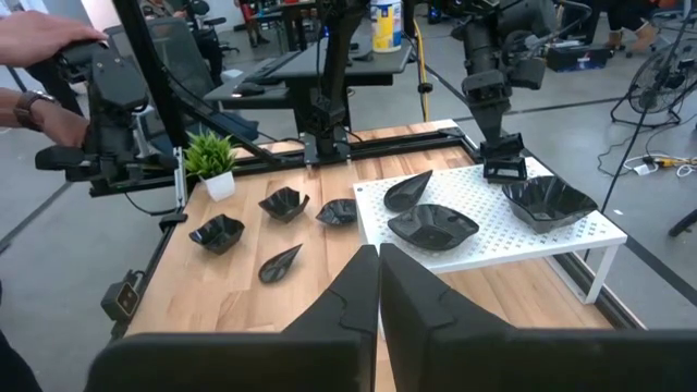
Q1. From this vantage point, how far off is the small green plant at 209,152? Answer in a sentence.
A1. The distance between the lens and the small green plant at 209,152 is 78.5 cm.

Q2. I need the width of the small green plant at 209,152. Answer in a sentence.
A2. The small green plant at 209,152 has a width of 10.6 cm.

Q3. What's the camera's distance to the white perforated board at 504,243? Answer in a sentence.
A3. Seen from the camera, the white perforated board at 504,243 lies at a depth of 44.6 cm.

